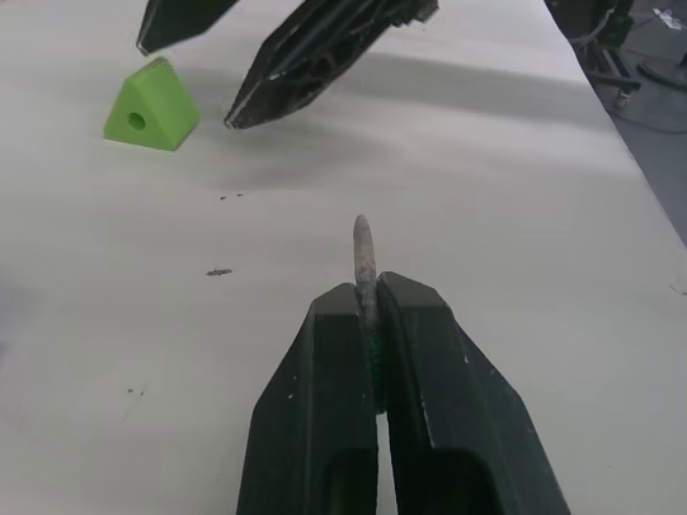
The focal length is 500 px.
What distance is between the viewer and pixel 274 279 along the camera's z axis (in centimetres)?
15.4

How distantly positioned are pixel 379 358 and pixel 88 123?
194 millimetres

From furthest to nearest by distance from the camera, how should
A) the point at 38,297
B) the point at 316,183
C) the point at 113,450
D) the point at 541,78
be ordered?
the point at 541,78 → the point at 316,183 → the point at 38,297 → the point at 113,450

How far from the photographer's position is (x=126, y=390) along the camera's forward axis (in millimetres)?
120

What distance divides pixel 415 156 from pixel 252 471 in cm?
18.3

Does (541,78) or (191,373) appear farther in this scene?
(541,78)

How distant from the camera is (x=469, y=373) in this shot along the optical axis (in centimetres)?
6.9

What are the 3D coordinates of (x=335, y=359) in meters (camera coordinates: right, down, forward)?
(-0.001, 0.014, 0.071)

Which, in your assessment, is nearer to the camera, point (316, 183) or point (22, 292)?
point (22, 292)

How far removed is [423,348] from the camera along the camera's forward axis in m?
0.072

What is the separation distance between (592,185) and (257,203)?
14.9 cm

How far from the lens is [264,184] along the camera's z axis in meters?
0.193

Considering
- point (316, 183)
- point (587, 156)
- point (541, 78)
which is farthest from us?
point (541, 78)

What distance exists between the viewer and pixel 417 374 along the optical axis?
0.222 ft

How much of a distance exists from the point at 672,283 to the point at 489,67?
0.655 feet

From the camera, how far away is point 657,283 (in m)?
0.178

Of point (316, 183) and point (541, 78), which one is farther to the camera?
point (541, 78)

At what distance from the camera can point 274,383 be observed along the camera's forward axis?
0.072m

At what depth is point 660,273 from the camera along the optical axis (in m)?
0.183

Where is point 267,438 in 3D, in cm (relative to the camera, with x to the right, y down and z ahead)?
(-1.0, 2.3, 6.4)

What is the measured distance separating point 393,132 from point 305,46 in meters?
0.087

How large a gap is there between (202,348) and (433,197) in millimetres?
110

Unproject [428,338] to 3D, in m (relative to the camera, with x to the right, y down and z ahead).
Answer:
(0.012, 0.012, 0.073)
